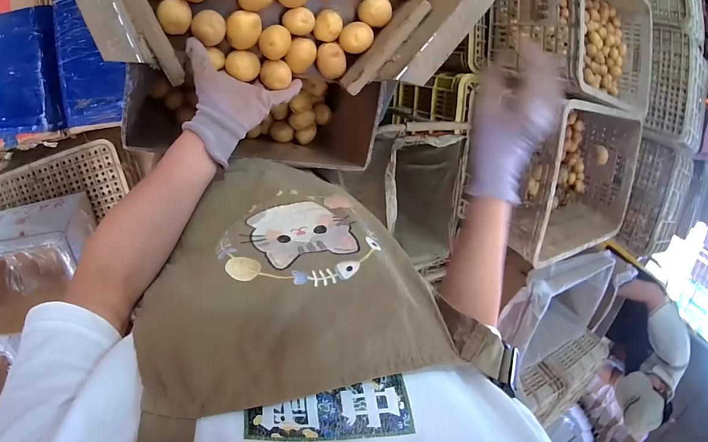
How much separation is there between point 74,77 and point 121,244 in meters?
0.604

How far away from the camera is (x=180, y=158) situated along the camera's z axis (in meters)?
0.334

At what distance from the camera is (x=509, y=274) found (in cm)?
87.9

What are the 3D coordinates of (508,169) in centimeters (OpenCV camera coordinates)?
(16.7, -5.0, 36.6)

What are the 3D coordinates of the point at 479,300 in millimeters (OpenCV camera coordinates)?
(146, 91, 395)

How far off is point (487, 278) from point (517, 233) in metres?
0.444

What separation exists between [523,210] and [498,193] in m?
0.450

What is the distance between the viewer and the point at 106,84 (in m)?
0.611

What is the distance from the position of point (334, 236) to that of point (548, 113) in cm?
26.0

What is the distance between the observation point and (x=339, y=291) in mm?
256

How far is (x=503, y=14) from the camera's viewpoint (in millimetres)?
775

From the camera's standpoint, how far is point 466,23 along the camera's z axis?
1.287ft

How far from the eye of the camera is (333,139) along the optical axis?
723 millimetres

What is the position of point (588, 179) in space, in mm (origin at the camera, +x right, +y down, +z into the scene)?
(816, -114, 1063)

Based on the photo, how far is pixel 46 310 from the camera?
0.613 ft

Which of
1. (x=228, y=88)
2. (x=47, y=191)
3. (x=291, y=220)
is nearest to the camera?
(x=291, y=220)

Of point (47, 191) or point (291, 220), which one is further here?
point (47, 191)

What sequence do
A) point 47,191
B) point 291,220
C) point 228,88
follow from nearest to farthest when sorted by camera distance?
point 291,220 → point 228,88 → point 47,191

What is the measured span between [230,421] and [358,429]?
7.2 centimetres

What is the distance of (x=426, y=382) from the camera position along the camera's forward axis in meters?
0.224

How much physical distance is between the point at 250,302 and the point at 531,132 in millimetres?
314

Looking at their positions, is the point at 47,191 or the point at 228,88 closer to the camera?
the point at 228,88
